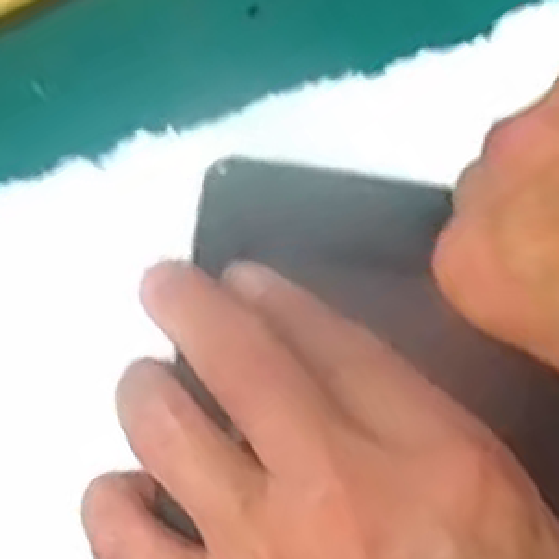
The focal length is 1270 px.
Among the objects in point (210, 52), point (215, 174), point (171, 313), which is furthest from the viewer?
point (210, 52)

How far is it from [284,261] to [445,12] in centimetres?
11.1

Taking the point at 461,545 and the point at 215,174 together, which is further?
the point at 215,174

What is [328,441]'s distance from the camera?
263mm

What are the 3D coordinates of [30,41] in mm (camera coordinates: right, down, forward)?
(-72, -69, 362)

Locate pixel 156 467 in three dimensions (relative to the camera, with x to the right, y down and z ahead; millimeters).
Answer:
(-26, 39, 268)

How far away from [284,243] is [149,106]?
0.072 m

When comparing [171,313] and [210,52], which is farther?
[210,52]

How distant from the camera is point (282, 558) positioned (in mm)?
256

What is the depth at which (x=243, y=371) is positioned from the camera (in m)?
0.271

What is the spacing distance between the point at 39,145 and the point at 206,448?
0.415 ft

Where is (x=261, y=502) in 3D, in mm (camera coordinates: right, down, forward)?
(-4, 45, 260)

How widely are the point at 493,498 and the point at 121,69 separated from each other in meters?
0.175

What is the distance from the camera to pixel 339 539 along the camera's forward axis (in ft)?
0.829

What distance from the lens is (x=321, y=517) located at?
0.836 ft

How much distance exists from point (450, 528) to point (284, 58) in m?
0.169

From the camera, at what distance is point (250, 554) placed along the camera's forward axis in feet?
0.850

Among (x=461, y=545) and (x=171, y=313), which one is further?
(x=171, y=313)

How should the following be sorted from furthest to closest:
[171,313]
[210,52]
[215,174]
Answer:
[210,52]
[215,174]
[171,313]

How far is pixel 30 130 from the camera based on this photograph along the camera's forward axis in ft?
1.166

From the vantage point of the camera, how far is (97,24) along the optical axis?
36.6 cm

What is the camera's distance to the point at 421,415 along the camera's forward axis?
26.5cm

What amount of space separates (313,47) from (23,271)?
114 millimetres
